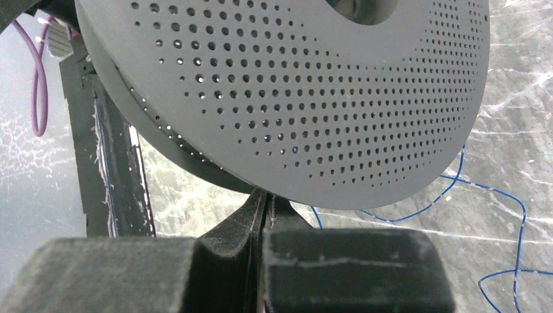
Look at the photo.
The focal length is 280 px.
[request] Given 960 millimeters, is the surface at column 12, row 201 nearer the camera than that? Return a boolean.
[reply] true
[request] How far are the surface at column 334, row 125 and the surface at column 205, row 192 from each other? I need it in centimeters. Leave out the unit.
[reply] 28.8
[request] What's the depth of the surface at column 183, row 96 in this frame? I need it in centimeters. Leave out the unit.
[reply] 7.4
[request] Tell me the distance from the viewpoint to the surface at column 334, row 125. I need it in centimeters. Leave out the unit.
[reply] 9.7
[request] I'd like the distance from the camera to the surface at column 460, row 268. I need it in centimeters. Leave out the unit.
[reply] 26.2
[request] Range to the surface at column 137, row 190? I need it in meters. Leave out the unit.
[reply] 0.389
